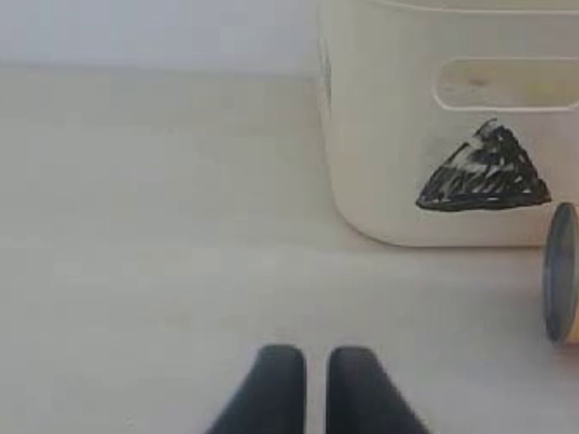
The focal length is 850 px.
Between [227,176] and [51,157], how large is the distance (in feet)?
0.39

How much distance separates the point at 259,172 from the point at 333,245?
9.6 centimetres

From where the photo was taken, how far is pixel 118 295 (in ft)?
1.47

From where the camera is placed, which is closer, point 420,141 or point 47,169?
point 420,141

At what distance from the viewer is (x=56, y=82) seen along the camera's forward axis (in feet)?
2.23

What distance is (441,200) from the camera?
465mm

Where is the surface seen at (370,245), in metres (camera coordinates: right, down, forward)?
(0.047, 0.017, 0.490)

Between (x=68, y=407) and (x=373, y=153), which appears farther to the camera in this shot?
(x=373, y=153)

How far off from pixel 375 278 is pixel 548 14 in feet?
0.53

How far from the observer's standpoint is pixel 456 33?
0.40m

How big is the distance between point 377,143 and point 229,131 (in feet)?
0.61

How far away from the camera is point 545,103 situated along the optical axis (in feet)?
1.46

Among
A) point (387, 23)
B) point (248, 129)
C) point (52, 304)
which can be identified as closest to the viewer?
point (387, 23)

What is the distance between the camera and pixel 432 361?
406 mm

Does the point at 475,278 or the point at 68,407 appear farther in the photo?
the point at 475,278

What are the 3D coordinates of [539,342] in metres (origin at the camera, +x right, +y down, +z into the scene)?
(0.124, 0.062, 0.419)

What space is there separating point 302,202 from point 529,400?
0.653 ft

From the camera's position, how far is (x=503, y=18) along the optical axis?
396 millimetres

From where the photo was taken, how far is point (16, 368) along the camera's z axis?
0.40 meters

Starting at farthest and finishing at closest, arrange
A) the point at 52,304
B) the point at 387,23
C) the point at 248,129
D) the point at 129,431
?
1. the point at 248,129
2. the point at 52,304
3. the point at 387,23
4. the point at 129,431

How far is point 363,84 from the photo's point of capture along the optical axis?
43.6 cm

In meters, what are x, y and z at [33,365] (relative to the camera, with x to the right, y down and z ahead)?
(-0.118, 0.068, 0.402)

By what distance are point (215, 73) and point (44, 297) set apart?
0.31 metres
